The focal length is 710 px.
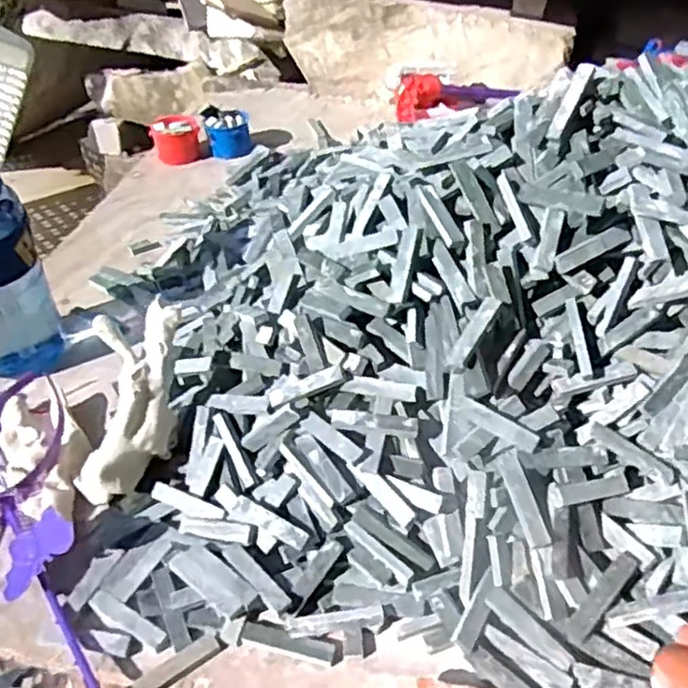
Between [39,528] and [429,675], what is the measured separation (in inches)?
11.32

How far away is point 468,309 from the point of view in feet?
1.712

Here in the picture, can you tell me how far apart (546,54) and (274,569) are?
848mm

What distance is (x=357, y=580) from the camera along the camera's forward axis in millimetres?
486

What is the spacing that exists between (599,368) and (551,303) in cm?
6.0

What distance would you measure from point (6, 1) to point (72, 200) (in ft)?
1.712

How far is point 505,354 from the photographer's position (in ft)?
1.707

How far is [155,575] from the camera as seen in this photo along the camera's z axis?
0.507m

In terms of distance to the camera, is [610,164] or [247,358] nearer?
[610,164]

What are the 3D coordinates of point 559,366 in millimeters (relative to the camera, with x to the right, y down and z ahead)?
(157, 16, 518)

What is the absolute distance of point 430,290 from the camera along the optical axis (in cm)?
52.7

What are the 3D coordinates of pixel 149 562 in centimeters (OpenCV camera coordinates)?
(-14.1, 15.9, 51.4)

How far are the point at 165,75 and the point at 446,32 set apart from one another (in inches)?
19.85

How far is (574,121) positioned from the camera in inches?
20.87

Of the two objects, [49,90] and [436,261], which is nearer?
[436,261]

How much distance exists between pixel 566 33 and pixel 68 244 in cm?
73.0

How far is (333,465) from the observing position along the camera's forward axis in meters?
0.509

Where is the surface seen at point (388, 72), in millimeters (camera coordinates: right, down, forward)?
(67, -410, 1070)

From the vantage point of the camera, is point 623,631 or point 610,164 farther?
point 610,164

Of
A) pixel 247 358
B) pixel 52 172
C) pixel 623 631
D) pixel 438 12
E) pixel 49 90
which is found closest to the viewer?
pixel 623 631

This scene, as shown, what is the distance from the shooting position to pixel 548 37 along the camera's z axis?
1.004 meters

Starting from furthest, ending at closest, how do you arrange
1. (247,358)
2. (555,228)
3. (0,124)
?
(0,124), (247,358), (555,228)

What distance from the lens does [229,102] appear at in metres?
1.108
